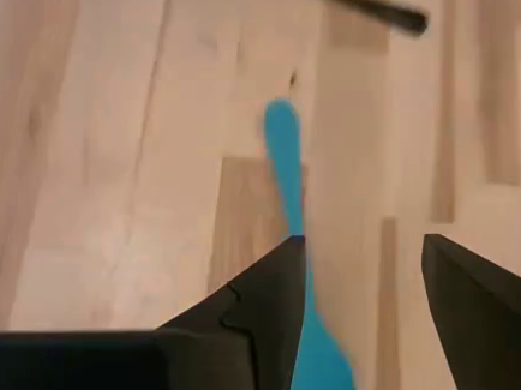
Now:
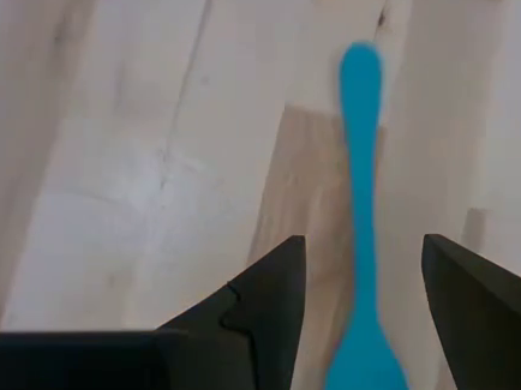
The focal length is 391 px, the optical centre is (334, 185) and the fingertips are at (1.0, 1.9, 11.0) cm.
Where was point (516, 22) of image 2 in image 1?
[399, 67]
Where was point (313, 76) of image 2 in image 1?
[243, 130]
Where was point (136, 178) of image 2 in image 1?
[106, 232]
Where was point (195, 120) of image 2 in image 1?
[151, 177]
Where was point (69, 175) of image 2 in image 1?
[49, 235]
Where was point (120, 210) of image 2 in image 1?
[94, 261]
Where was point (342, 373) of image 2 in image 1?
[299, 374]
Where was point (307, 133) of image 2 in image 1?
[244, 176]
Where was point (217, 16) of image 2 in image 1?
[161, 92]
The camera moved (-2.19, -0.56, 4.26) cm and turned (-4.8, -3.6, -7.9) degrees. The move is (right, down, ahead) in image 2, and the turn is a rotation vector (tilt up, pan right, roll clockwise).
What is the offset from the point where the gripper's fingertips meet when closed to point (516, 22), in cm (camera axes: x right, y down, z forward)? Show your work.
Same point in image 1: (399, 67)
Lens distortion: small
Corrected for the turn = (399, 67) rotated by (4.8, 3.6, 7.9) degrees = (445, 41)
Shift in x = 445 − 516 = -71 px
Pixels from centre = 445 − 334 = 111 px
Depth = (focal length × move right − pixels from centre × move ahead) / shift = (391 × (-2.19) − 111 × 4.26) / (-71) = (-856.29 − 472.86) / (-71) = -1329.15 / (-71) = 18.7 cm
Right of the camera = (x − centre x) × depth / focal length = (516 − 334) × 18.7 / 391 = 8.7 cm
Down from the camera = (y − centre y) × depth / focal length = (22 − 185) × 18.7 / 391 = -7.8 cm
From the fingertips = (right, down, depth) − fingertips = (8.7, -7.8, 18.7) − (1.0, 1.9, 11.0) = (7.7, -9.7, 7.7) cm
Would closing now pinch that exact spot? no
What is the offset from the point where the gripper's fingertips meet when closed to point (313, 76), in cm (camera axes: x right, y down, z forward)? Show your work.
Same point in image 1: (243, 130)
Lens distortion: small
Corrected for the turn = (243, 130) rotated by (4.8, 3.6, 7.9) degrees = (278, 87)
Shift in x = 278 − 313 = -35 px
Pixels from centre = 278 − 334 = -56 px
Depth = (focal length × move right − pixels from centre × move ahead) / shift = (391 × (-2.19) − (-56) × 4.26) / (-35) = (-856.29 − (-238.56)) / (-35) = -617.73 / (-35) = 17.6 cm
Right of the camera = (x − centre x) × depth / focal length = (313 − 334) × 17.6 / 391 = -0.9 cm
Down from the camera = (y − centre y) × depth / focal length = (76 − 185) × 17.6 / 391 = -4.9 cm
From the fingertips = (right, down, depth) − fingertips = (-0.9, -4.9, 17.6) − (1.0, 1.9, 11.0) = (-1.9, -6.8, 6.6) cm
Would closing now pinch that exact spot? no
